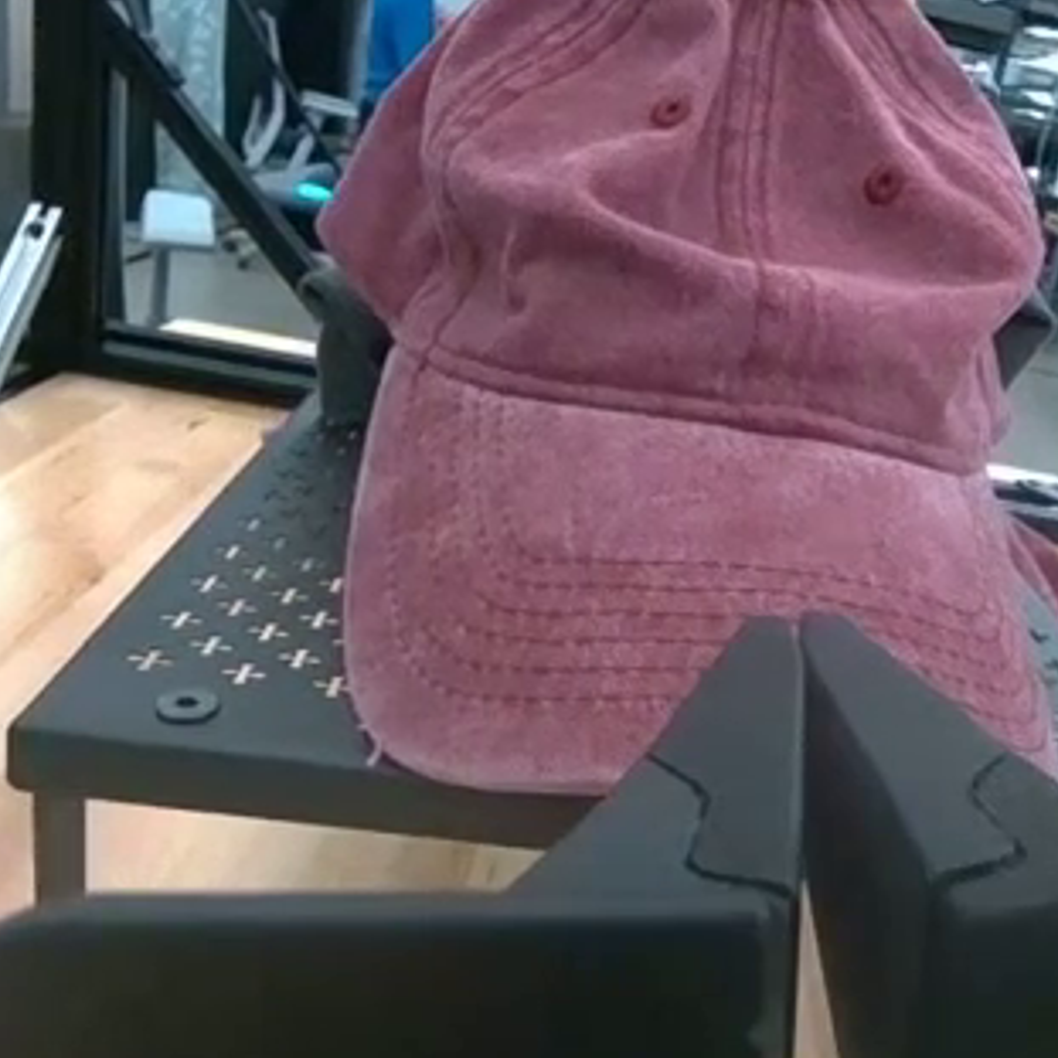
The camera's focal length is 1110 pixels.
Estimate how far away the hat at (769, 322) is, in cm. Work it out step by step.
Actual span ≈ 13.3 cm
Opposite edges: (396, 345), (1014, 308)
Span in pixels = √((1014 - 396)² + (345 - 308)²) = 619 px
Depth = focal length × actual span / span in pixels = 1110 × 13.3 / 619 = 23.8 cm
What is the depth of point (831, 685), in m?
0.087
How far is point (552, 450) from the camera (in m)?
0.202
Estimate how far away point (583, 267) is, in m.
0.210
